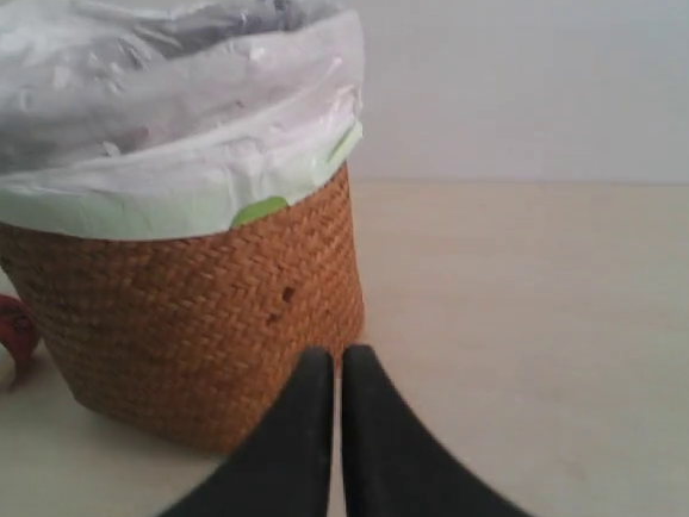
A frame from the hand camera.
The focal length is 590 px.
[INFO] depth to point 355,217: 25.4 inches
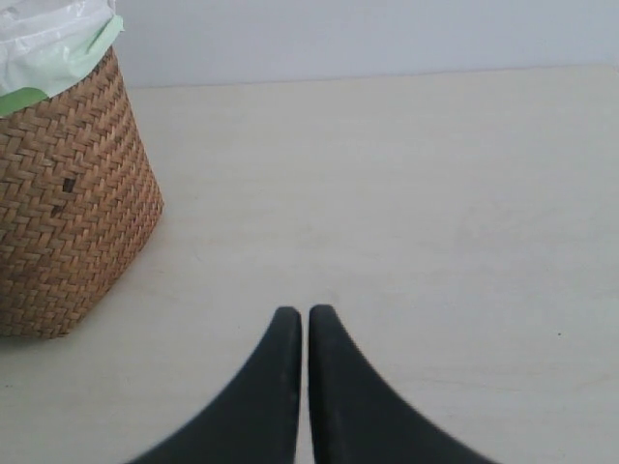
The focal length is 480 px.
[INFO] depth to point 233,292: 14.1 inches
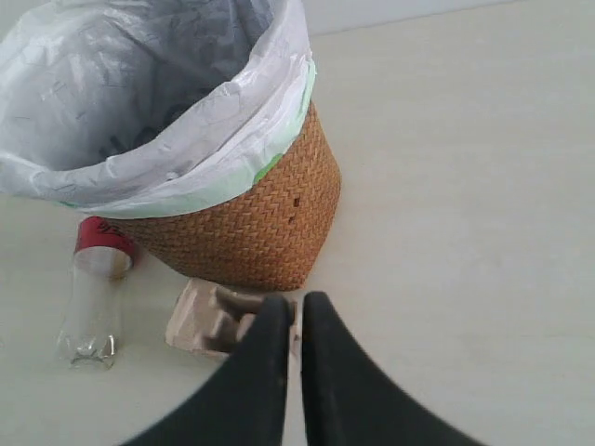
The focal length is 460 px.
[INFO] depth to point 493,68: 21.9 inches
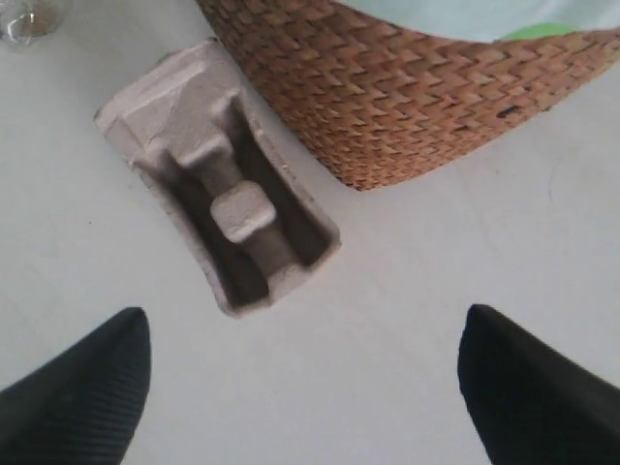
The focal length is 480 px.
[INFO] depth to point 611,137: 10.9 inches
